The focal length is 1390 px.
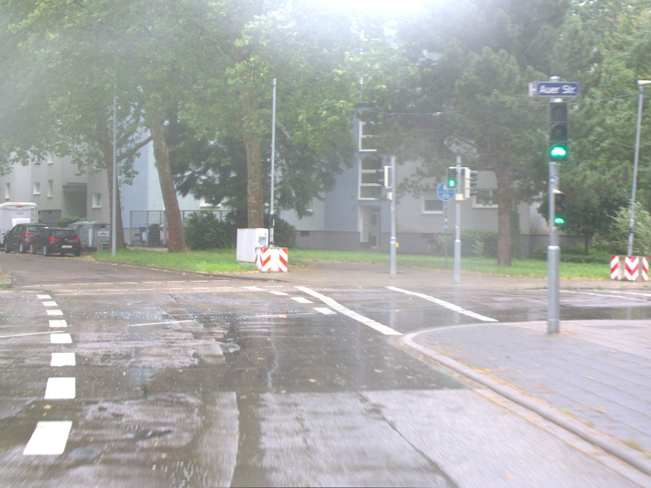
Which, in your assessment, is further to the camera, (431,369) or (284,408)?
(431,369)

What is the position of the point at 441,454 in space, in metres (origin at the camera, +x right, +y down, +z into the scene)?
(0.79, 1.42, 9.44)

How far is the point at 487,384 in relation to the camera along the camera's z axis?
44.0ft

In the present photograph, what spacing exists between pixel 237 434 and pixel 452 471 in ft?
6.40

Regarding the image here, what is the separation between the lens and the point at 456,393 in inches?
495

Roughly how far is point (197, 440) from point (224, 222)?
62498 millimetres

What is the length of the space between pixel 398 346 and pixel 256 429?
6931mm

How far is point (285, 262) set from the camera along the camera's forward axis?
42.8 metres

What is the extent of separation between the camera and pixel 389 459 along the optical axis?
9170 millimetres

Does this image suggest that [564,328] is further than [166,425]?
Yes

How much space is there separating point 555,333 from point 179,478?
11354mm

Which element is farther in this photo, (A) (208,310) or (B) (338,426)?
(A) (208,310)

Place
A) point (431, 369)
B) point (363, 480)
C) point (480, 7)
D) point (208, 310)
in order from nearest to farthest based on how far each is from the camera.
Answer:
point (363, 480) < point (431, 369) < point (208, 310) < point (480, 7)

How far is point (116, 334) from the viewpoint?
62.5 feet

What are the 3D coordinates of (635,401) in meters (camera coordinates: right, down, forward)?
(2.61, 1.32, 11.76)

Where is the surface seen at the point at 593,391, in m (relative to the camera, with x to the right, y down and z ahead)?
(2.41, 1.32, 12.58)

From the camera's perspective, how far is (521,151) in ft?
167

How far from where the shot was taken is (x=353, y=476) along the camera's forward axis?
852cm

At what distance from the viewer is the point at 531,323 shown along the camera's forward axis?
71.4ft

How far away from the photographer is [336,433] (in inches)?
403

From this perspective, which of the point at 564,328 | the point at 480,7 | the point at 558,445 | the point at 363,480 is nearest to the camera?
the point at 363,480

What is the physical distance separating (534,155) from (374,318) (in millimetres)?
22204

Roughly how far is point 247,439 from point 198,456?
814 mm
